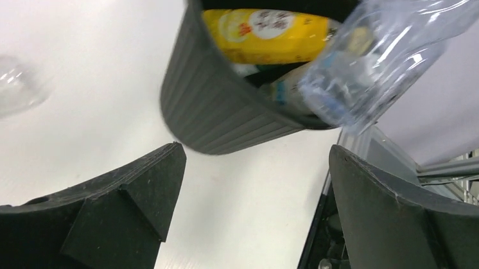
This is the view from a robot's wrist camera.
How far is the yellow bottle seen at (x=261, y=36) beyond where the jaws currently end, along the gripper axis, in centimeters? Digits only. 19.4
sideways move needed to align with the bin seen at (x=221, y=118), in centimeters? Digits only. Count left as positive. +4.3
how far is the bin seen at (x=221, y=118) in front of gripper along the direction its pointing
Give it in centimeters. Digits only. 10.8
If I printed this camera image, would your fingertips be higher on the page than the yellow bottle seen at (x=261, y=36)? no
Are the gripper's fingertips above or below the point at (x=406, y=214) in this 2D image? above
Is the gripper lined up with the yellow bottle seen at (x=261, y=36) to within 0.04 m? no
